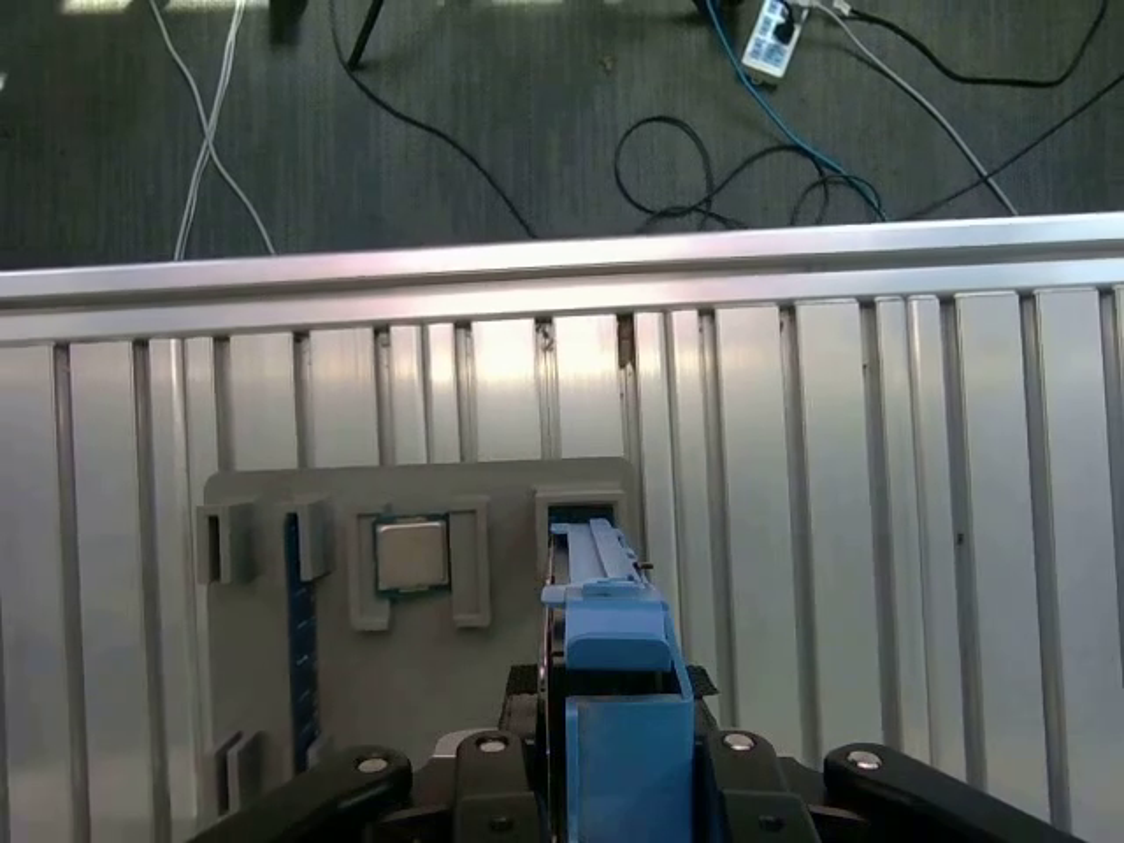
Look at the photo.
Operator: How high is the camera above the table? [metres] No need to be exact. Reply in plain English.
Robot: The camera is at 0.34 meters.
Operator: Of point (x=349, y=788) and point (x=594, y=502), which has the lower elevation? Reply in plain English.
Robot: Point (x=594, y=502) is lower.
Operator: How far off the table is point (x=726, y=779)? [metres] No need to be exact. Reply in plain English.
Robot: Its height is 0.24 meters.
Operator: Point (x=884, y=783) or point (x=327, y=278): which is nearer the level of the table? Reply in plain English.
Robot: It's point (x=327, y=278).
